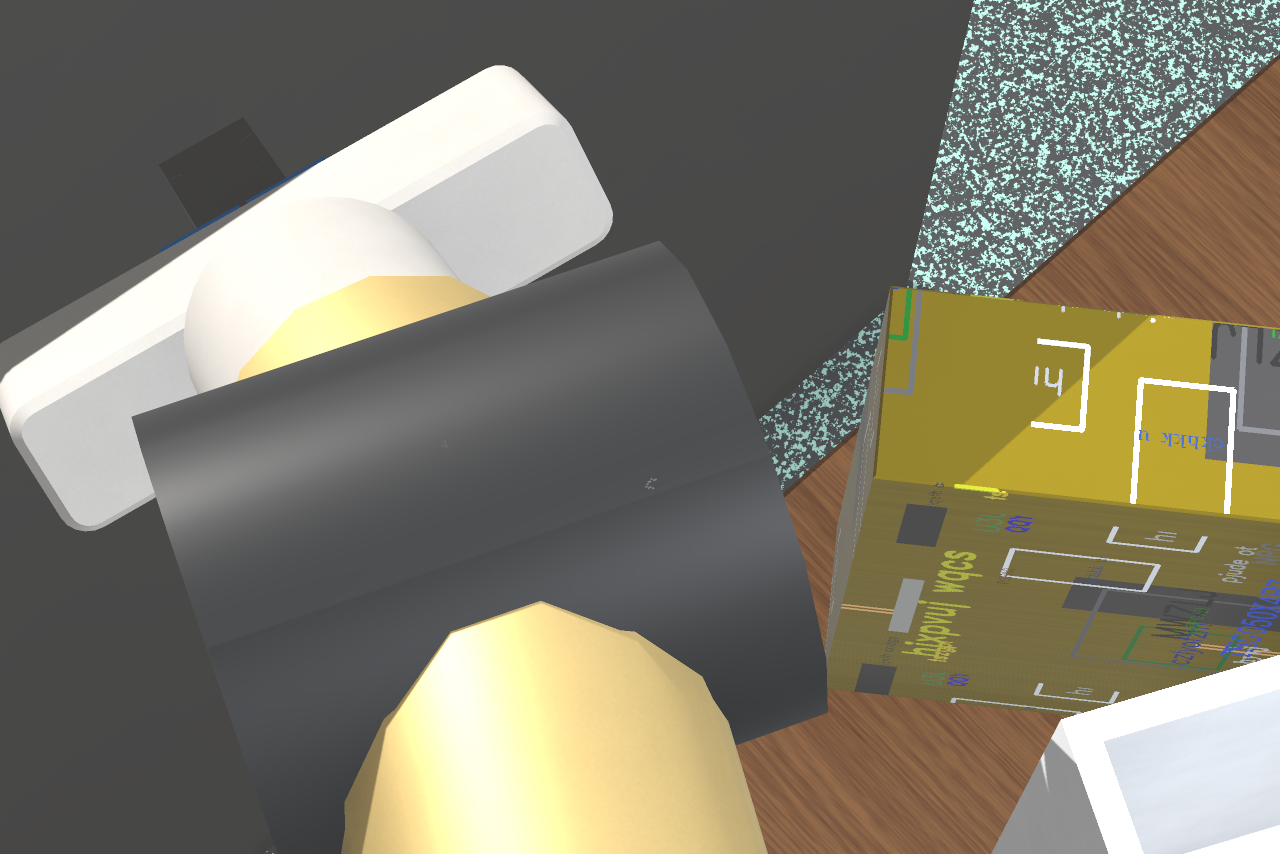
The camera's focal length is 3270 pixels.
<question>Camera-wise, the surface at (1214, 800) or the surface at (834, 379), which is closer?</question>
<answer>The surface at (1214, 800).</answer>
<question>Could you work out the distance between the surface at (1242, 614) and the surface at (834, 379)?</question>
<answer>41.4 inches.</answer>
<question>I'm wondering how far the surface at (405, 477) is from the surface at (1182, 793).</question>
<answer>16.8 inches.</answer>
<question>I'd like the distance from the camera to the surface at (405, 477).</question>
<answer>24.3 inches.</answer>
<question>distance from the surface at (968, 703) to the surface at (1214, 800)?</question>
<answer>4.6 inches.</answer>
<question>100 inches — is the surface at (968, 703) closer than that to the camera? (Y/N)</question>
<answer>Y.</answer>
<question>How far is the surface at (1158, 644) from me, looking through this camera?</question>
<answer>39.9 inches.</answer>
